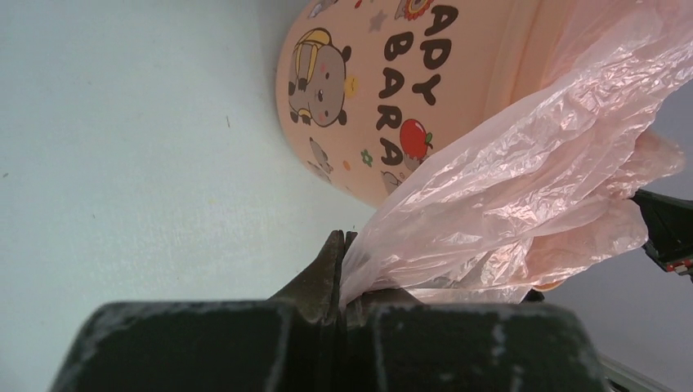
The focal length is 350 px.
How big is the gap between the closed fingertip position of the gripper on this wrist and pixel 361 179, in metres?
0.113

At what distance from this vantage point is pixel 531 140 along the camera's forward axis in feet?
0.423

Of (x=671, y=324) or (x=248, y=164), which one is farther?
(x=671, y=324)

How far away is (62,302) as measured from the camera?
10.45 inches

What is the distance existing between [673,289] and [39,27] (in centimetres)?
96.9

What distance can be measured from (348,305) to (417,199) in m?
0.050

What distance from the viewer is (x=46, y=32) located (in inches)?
8.62

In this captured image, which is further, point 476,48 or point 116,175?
point 116,175

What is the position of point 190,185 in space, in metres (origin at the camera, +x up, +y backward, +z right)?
(0.010, -0.304, -0.138)

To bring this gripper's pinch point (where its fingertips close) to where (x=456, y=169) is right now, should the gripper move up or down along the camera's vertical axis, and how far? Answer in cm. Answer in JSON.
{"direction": "up", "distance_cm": 2.7}

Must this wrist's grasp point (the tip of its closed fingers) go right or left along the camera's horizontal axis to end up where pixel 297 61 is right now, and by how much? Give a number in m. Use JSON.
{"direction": "left", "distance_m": 0.039}

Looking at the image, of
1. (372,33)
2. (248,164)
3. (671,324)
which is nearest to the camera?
(372,33)

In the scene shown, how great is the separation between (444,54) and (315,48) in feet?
0.390

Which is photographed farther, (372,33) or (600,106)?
(372,33)

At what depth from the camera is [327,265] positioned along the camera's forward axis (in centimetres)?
10.3

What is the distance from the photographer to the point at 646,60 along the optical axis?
148 millimetres

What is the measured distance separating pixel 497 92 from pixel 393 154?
0.075 m

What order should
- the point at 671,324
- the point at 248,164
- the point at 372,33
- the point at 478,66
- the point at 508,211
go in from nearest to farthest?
1. the point at 508,211
2. the point at 478,66
3. the point at 372,33
4. the point at 248,164
5. the point at 671,324

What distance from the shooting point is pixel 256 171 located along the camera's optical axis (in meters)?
0.342

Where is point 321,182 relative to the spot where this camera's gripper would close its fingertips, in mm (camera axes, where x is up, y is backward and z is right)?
(34, -250, -29)

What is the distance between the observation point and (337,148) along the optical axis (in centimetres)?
25.9

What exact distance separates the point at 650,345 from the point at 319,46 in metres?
0.892

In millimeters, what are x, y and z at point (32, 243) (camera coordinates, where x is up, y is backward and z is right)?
(-33, -243, -221)

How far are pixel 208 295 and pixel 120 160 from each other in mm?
153

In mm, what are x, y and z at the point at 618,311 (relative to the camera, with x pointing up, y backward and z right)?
(-245, -743, 577)

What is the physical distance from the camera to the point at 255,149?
0.334m

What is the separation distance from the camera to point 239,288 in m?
0.367
